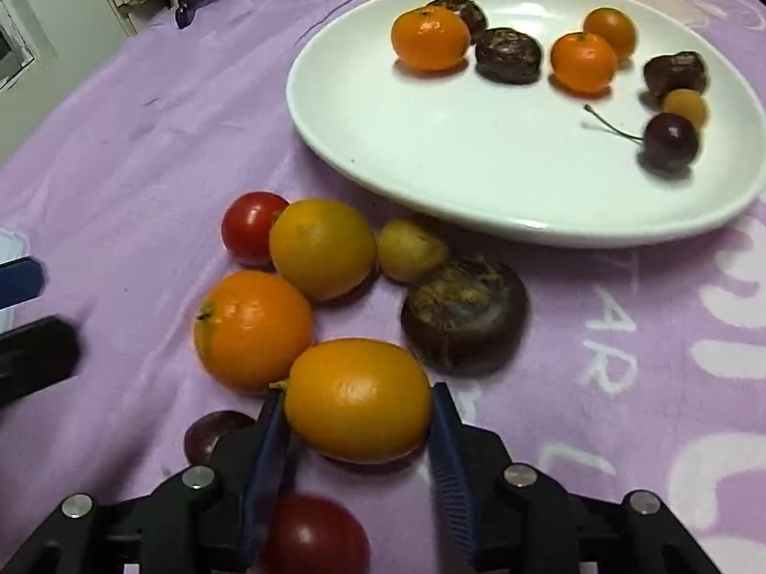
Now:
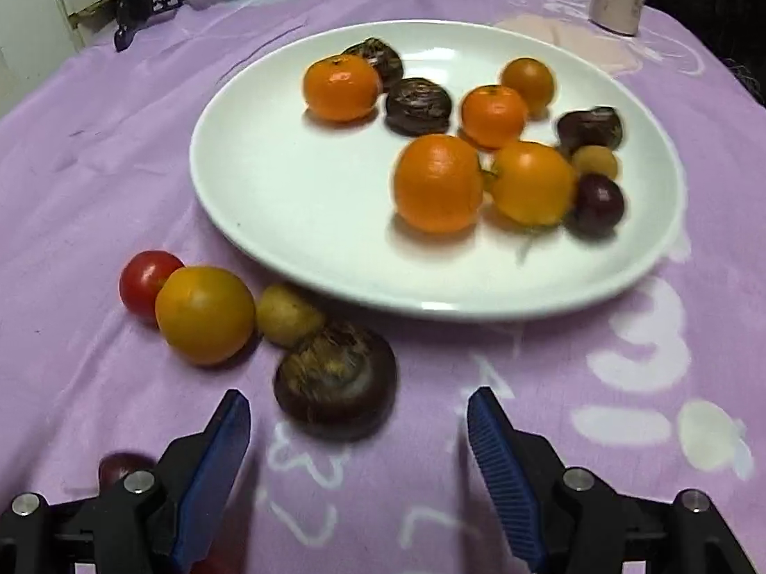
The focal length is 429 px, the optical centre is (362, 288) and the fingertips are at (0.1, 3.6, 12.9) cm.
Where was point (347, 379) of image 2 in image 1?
[483, 306]
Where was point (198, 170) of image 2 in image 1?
[299, 113]
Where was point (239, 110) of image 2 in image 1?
[333, 57]
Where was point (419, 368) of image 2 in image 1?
[546, 299]
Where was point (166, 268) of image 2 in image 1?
[273, 207]
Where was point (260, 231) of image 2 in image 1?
[375, 166]
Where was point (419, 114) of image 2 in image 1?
[513, 60]
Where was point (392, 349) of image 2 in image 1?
[521, 279]
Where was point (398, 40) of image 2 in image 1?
out of view
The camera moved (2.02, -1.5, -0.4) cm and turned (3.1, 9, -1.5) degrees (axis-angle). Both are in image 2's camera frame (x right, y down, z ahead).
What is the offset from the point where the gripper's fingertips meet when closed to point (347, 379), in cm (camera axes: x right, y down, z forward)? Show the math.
Same point in image 1: (483, 306)
Lens distortion: small
Without the rotation = (483, 306) rotated by (-3.1, -9, 1.5) degrees = (412, 331)
Shift in x = 412 - 347 = 65 px
Pixels from centre = 412 - 362 = 50 px
Depth = (focal length * move right - pixels from centre * move ahead) / shift = (429 * 2.02 - 50 * (-0.4)) / 65 = (866.58 - (-20)) / 65 = 886.58 / 65 = 13.6 cm
Right of the camera = (x - centre x) * depth / focal length = (347 - 362) * 13.6 / 429 = -0.5 cm
Down from the camera = (y - centre y) * depth / focal length = (379 - 288) * 13.6 / 429 = 2.9 cm
Offset = (right, down, depth) - fingertips = (-0.5, 2.9, 13.6) - (0.1, 3.6, 12.9) = (-0.6, -0.7, 0.7) cm
Would closing now pinch that exact spot? maybe
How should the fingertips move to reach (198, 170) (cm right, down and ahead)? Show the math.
Same point in image 1: (299, 113)
Lens distortion: noticeable, but triangulation still works here
Without the rotation = (299, 113) rotated by (-3.1, -9, 1.5) degrees = (234, 131)
Shift in y = 131 - 170 = -39 px
Pixels from centre = 131 - 288 = -157 px
Depth = (focal length * move down - pixels from centre * move ahead) / shift = (429 * (-1.5) - (-157) * (-0.4)) / (-39) = (-643.5 - 62.8) / (-39) = -706.3 / (-39) = 18.1 cm
Right of the camera ≈ -7.5 cm
Down from the camera ≈ -5.4 cm
Offset = (right, down, depth) - fingertips = (-7.5, -5.4, 18.1) - (0.1, 3.6, 12.9) = (-7.6, -9.0, 5.2) cm
Would closing now pinch that exact spot? no
